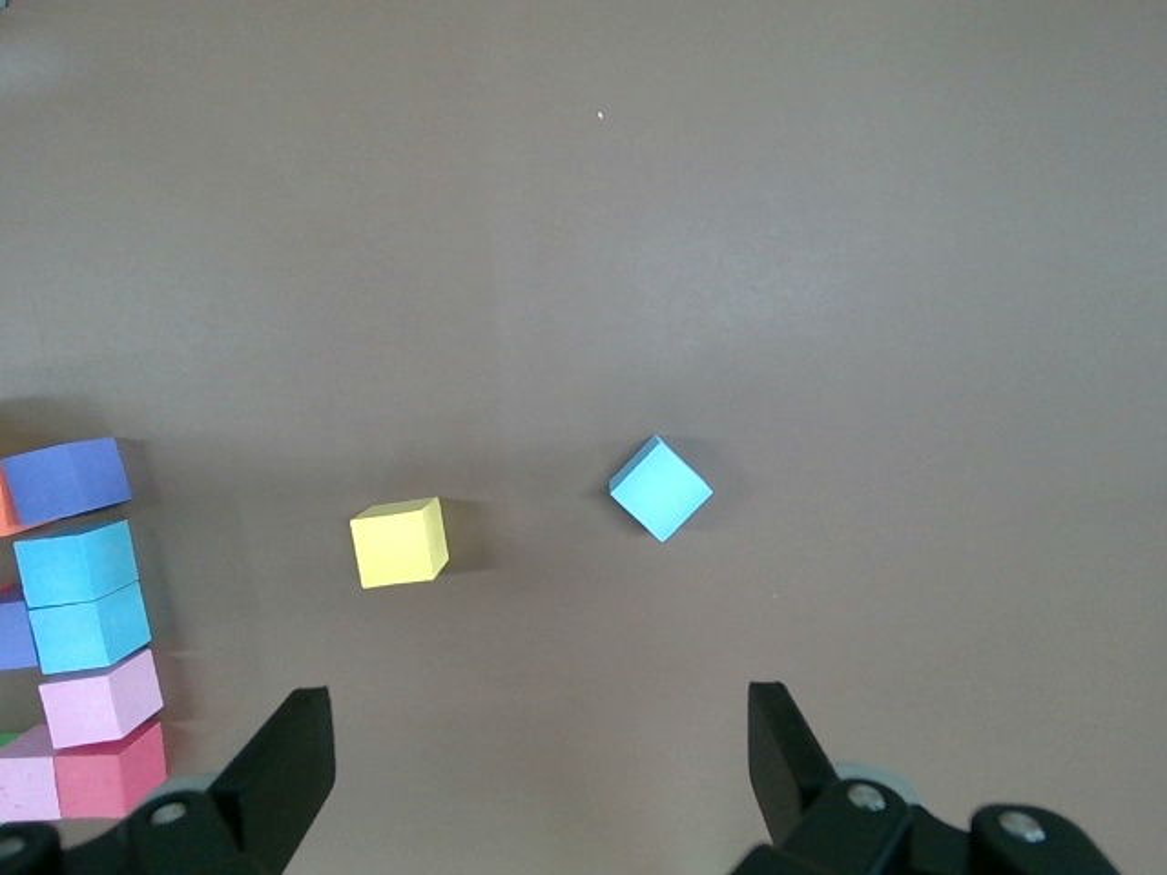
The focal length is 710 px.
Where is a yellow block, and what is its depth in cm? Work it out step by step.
Position in the image: (398, 538)
Edge pixels: (393, 504), (406, 581)
Size in pixels = sqrt((406 - 393)^2 + (581 - 504)^2) = 78 px
Real size: about 6.6 cm
Distance = focal length * real size / size in pixels = 710 * 6.6 / 78 = 60.1 cm
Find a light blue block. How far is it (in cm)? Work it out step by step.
Position in the image: (82, 637)
Edge pixels: (84, 604), (101, 667)
Size in pixels = sqrt((101 - 84)^2 + (667 - 604)^2) = 65 px
Real size: about 5.8 cm
Distance = focal length * real size / size in pixels = 710 * 5.8 / 65 = 63.4 cm
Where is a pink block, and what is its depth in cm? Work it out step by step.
Position in the image: (92, 706)
Edge pixels: (93, 670), (116, 740)
Size in pixels = sqrt((116 - 93)^2 + (740 - 670)^2) = 74 px
Real size: about 6.5 cm
Distance = focal length * real size / size in pixels = 710 * 6.5 / 74 = 62.4 cm
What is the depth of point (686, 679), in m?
0.66
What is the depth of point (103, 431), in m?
0.65
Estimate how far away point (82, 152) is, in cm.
61.8
